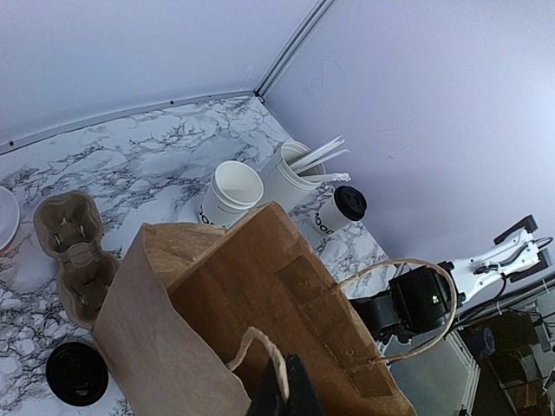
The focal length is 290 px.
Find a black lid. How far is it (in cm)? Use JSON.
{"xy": [349, 199], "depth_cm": 64.2}
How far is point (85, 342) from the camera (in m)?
0.327
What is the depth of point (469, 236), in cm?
71.0
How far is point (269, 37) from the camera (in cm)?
72.1
